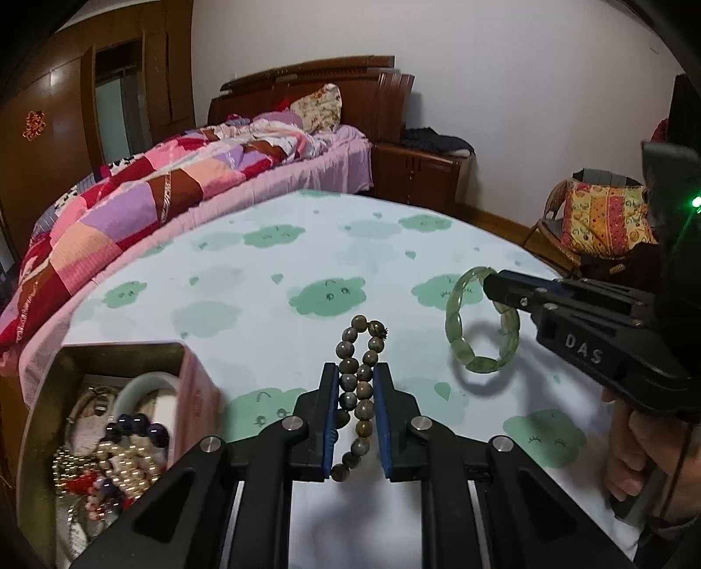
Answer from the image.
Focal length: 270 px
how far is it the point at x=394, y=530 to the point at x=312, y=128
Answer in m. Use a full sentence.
The distance separating the point at x=394, y=530 and the point at x=312, y=128 is roughly 1.665 m.
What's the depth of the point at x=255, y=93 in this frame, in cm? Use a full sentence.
The point at x=255, y=93 appears at a camera distance of 162.5 cm.
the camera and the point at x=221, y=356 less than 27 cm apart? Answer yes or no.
yes
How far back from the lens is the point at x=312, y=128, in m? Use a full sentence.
Seen from the camera, the point at x=312, y=128 lies at a depth of 1.309 m.
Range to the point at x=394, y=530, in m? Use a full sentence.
Along the camera's viewing axis, the point at x=394, y=530 is 0.100 m out.
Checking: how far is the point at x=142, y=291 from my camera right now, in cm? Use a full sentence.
The point at x=142, y=291 sits 22.1 cm from the camera.
